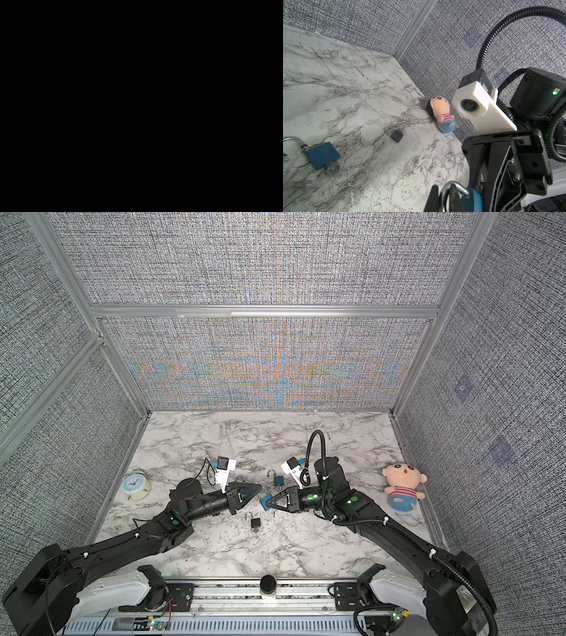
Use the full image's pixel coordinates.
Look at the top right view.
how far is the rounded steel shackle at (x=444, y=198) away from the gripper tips Around 1.6 centimetres, I'd say.
